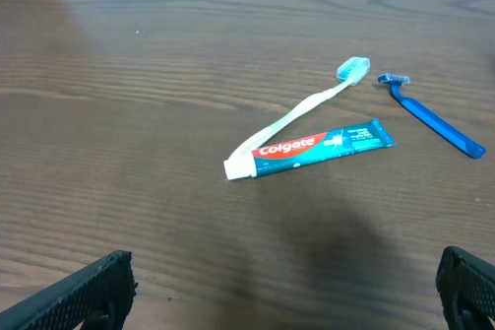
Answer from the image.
From the hand's current position, the toothpaste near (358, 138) is to the right.
Looking down the gripper's axis, the fingertips are behind the toothpaste by 182 millimetres.
Measured sideways from the fingers, the position of the blue disposable razor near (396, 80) is 119 millimetres right.
